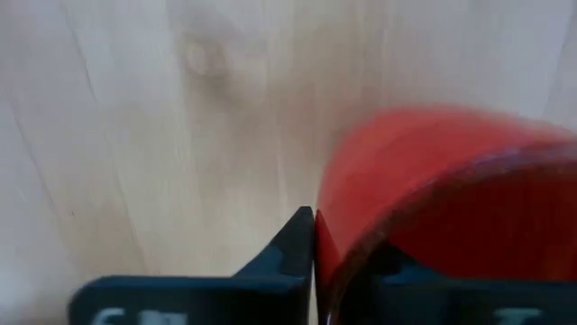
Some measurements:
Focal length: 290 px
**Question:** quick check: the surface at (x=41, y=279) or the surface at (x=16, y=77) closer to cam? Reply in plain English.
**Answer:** That would be the surface at (x=16, y=77).

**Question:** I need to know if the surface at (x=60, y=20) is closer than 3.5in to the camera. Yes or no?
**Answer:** No.

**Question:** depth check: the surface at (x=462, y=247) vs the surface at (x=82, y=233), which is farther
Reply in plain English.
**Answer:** The more distant is the surface at (x=82, y=233).

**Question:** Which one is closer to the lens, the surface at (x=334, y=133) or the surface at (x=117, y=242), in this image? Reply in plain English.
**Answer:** That's the surface at (x=334, y=133).

